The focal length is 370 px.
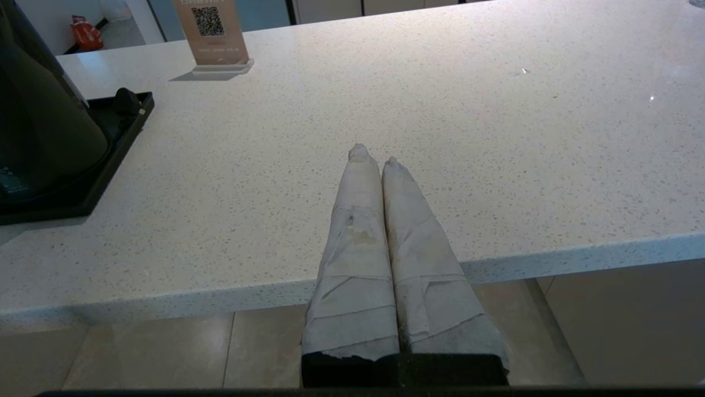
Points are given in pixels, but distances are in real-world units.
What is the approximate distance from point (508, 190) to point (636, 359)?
688 millimetres

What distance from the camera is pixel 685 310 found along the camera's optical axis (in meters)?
0.63

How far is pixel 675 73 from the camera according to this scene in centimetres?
46.9

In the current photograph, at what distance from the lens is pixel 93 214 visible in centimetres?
38.7

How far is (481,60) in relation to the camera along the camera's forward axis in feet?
1.78

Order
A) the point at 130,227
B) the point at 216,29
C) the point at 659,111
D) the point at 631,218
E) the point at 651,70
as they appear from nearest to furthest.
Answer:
the point at 631,218 → the point at 130,227 → the point at 659,111 → the point at 651,70 → the point at 216,29

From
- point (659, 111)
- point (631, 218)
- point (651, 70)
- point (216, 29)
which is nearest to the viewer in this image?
point (631, 218)

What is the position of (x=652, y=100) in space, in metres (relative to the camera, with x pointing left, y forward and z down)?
(-0.351, 0.432, -0.114)

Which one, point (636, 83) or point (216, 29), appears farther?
point (216, 29)

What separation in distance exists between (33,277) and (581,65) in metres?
0.68

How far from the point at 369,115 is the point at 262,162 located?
0.14 m

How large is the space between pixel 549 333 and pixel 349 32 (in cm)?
100.4

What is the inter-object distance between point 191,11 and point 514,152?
51.7 cm

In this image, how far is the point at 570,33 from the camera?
578 mm

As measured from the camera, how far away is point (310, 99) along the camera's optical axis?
50.7 centimetres

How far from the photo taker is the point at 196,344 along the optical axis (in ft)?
4.12

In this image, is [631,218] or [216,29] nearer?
[631,218]

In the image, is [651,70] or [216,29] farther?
[216,29]

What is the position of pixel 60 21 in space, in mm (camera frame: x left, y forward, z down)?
(2378, 2957, -1443)

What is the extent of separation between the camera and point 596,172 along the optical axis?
1.178ft

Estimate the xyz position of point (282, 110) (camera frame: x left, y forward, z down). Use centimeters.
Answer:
(9.3, 49.4, -11.7)

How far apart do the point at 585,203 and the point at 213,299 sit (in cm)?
33.7

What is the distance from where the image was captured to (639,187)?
341mm
